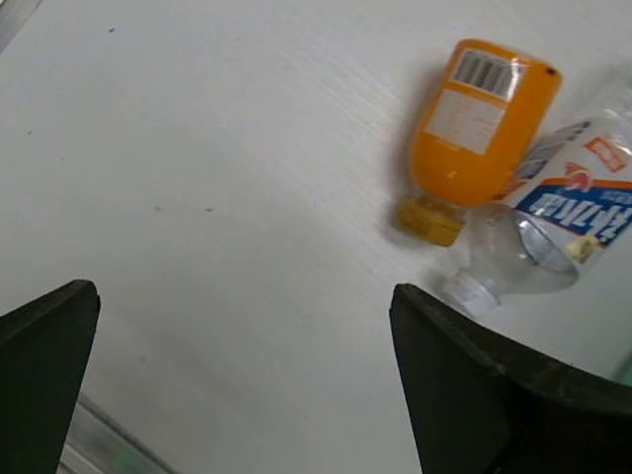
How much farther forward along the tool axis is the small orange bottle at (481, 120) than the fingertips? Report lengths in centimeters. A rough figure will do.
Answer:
15 centimeters.
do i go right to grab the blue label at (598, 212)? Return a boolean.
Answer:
True
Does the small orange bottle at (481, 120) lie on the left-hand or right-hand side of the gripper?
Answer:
Right.
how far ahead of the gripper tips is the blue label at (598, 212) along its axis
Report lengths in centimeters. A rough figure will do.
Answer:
11 centimeters.
